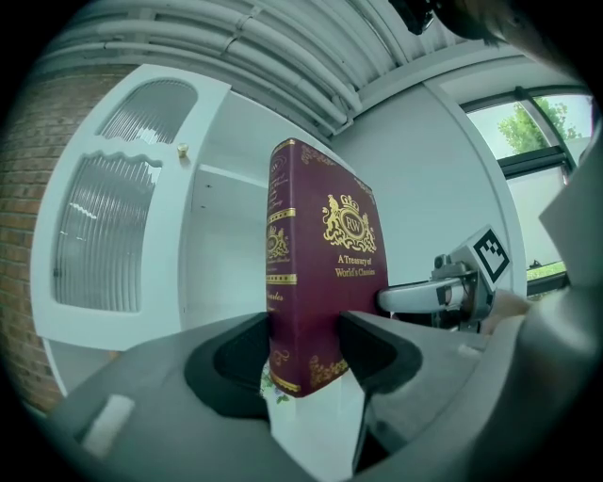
Tell me how far into the scene the book at (319, 265) sits, measured from the camera. Use mm.
Answer:
~114 mm
Tell me how far into the scene pixel (221, 153) sits, measured from the camera. Use mm.
Answer:
~466 mm
Tell me how far into the scene pixel (215, 241) sits, measured from the camera. Use mm.
Answer:
~427 mm
Tell me how far into the scene pixel (206, 320) sits, measured from the camera. Use mm.
Answer:
~358 mm
Tell me how far into the scene pixel (270, 127) sits, measured from the camera. Use mm.
Answer:
~432 mm
